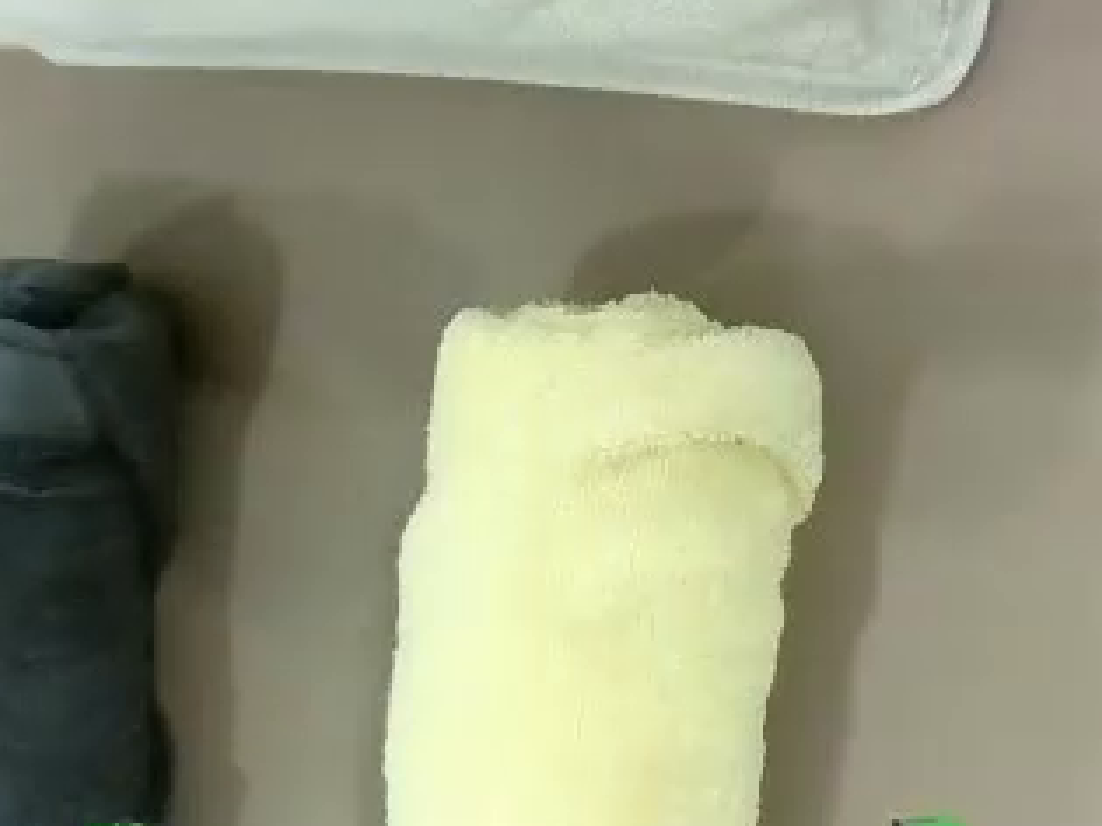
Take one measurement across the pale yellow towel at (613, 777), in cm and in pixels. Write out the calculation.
Real size: about 7.7 cm
Opposite edges: (386, 736), (758, 804)
Size in pixels = sqrt((758 - 386)^2 + (804 - 736)^2) = 378 px
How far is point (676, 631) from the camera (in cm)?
22.9
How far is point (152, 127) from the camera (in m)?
0.342
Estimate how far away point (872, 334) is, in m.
0.269
